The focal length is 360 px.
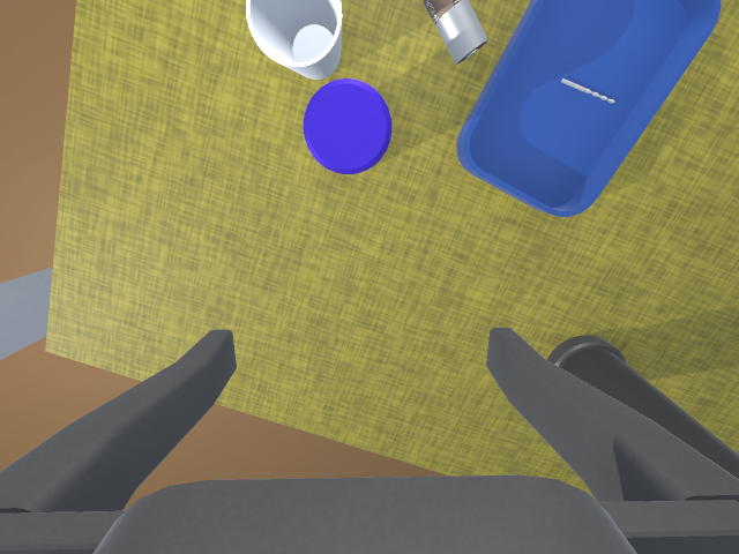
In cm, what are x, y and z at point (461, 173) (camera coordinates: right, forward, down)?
(9.9, 38.7, -11.1)

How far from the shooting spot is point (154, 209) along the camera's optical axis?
0.406 metres

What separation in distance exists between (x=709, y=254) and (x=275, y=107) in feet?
1.663

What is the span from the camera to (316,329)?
447 millimetres

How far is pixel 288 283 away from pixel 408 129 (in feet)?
0.719

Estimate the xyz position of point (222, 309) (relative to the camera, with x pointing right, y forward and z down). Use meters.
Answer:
(-0.181, 0.442, 0.041)

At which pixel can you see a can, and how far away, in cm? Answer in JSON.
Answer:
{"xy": [348, 126], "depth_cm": 26.2}

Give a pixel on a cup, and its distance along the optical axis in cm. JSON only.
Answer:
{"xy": [298, 34], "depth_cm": 34.7}

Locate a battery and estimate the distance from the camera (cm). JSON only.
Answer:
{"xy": [457, 27], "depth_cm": 31.9}

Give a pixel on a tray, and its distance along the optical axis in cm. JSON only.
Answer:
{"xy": [568, 122], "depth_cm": 36.6}

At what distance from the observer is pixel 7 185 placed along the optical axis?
120.6 centimetres

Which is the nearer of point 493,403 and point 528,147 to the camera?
point 528,147

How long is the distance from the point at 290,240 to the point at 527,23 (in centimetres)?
30.8

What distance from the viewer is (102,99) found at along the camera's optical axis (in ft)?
1.224

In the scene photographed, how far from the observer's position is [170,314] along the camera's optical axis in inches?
17.52

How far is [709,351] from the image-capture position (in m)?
0.443

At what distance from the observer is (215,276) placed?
1.406 ft

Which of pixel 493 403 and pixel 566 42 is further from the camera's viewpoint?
pixel 493 403

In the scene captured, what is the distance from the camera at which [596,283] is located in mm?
420

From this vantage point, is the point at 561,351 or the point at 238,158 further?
the point at 561,351

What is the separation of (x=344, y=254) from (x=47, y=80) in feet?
4.328
